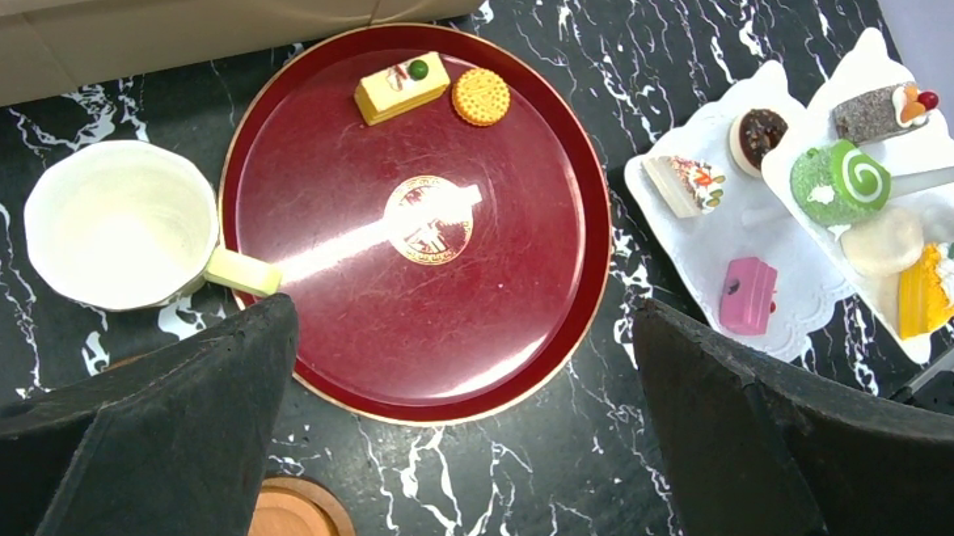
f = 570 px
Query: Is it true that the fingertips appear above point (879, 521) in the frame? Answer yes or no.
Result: Yes.
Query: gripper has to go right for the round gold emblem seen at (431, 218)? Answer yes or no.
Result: No
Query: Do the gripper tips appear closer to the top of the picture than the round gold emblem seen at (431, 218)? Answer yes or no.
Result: No.
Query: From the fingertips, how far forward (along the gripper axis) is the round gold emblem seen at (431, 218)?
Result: The axial distance from the jaws to the round gold emblem seen at (431, 218) is 21.2 centimetres.
